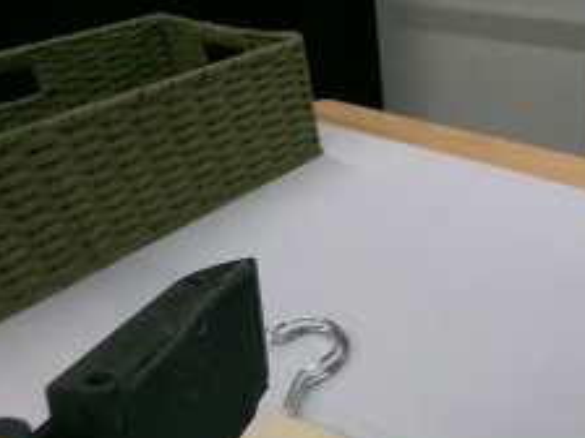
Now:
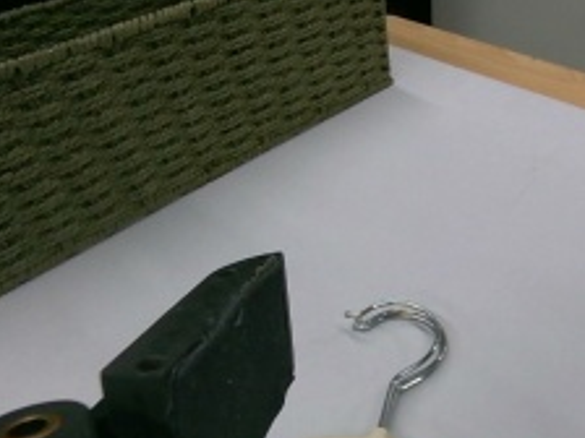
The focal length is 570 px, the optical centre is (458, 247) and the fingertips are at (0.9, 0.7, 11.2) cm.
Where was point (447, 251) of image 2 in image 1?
[357, 279]
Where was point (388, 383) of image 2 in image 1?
[294, 376]
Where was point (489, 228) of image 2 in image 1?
[395, 259]
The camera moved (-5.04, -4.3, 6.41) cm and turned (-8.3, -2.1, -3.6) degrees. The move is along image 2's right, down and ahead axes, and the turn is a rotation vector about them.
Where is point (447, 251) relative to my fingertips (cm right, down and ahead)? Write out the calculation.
In image 1: (357, 279)
Lens distortion: small
Without the rotation = (357, 279) rotated by (8.3, 2.1, 3.6) degrees = (379, 191)
Parallax in x = 379 - 447 = -68 px
Pixels from centre = 379 - 458 = -79 px
Depth = (focal length * move right - pixels from centre * move ahead) / parallax = (570 * (-5.04) - (-79) * 6.41) / (-68) = (-2872.8 - (-506.39)) / (-68) = -2366.41 / (-68) = 34.8 cm
Right of the camera = (x - centre x) * depth / focal length = (447 - 458) * 34.8 / 570 = -0.7 cm
Down from the camera = (y - centre y) * depth / focal length = (251 - 247) * 34.8 / 570 = 0.2 cm
From the fingertips = (right, down, depth) - fingertips = (-0.7, 0.2, 34.8) - (0.9, 0.7, 11.2) = (-1.6, -0.5, 23.6) cm
Between the fingers? no
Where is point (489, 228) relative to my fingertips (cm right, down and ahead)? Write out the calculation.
In image 1: (395, 259)
Lens distortion: small
Without the rotation = (395, 259) rotated by (8.3, 2.1, 3.6) degrees = (418, 173)
Parallax in x = 418 - 489 = -71 px
Pixels from centre = 418 - 458 = -40 px
Depth = (focal length * move right - pixels from centre * move ahead) / parallax = (570 * (-5.04) - (-40) * 6.41) / (-71) = (-2872.8 - (-256.4)) / (-71) = -2616.4 / (-71) = 36.9 cm
Right of the camera = (x - centre x) * depth / focal length = (489 - 458) * 36.9 / 570 = 2.0 cm
Down from the camera = (y - centre y) * depth / focal length = (228 - 247) * 36.9 / 570 = -1.2 cm
From the fingertips = (right, down, depth) - fingertips = (2.0, -1.2, 36.9) - (0.9, 0.7, 11.2) = (1.1, -1.9, 25.7) cm
Between the fingers? no
